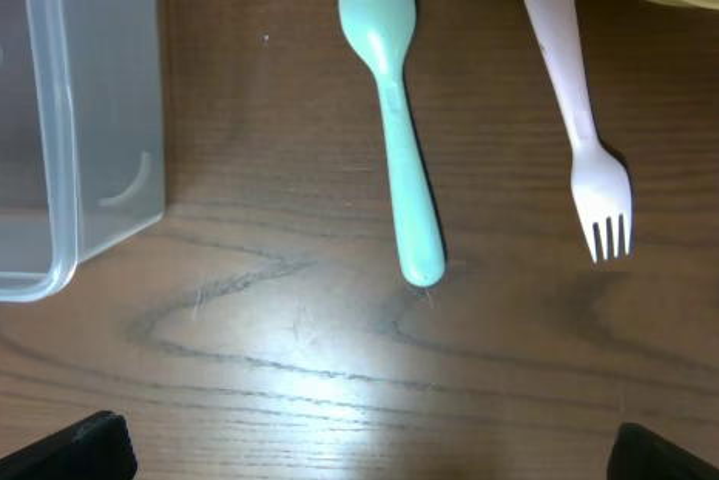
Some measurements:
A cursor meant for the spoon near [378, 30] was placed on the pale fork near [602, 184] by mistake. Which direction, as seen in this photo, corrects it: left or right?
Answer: Left.
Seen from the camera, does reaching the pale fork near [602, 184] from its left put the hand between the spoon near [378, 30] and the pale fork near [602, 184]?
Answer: Yes.
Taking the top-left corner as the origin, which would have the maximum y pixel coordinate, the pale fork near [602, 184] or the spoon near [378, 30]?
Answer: The pale fork.
